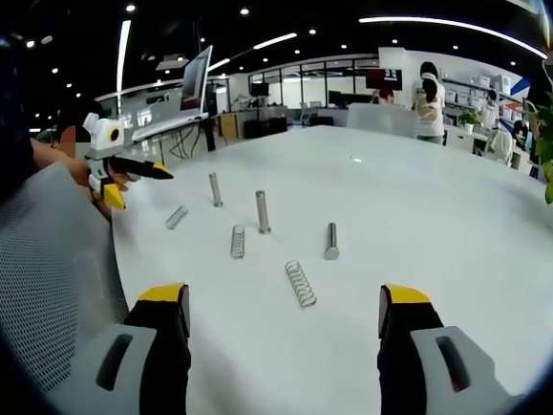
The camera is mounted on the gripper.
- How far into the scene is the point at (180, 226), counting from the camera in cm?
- roughly 30.2 cm
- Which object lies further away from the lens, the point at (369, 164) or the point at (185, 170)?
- the point at (185, 170)
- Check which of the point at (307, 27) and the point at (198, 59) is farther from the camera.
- the point at (307, 27)
